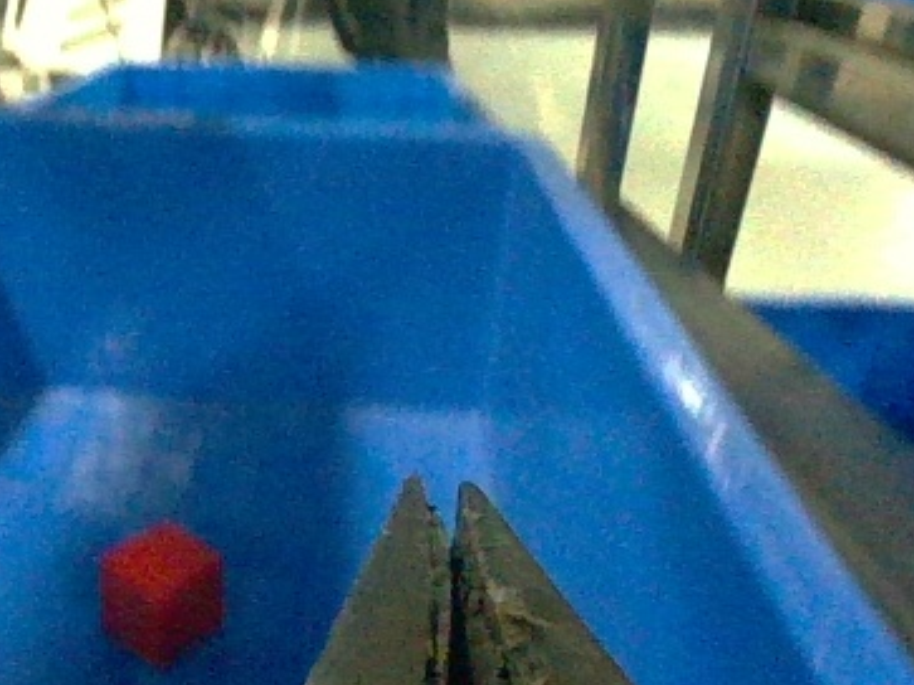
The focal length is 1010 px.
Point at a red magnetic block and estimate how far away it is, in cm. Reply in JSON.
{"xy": [162, 575], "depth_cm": 39.1}
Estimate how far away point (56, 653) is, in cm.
40.2
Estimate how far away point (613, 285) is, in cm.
32.9
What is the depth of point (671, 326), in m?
0.29
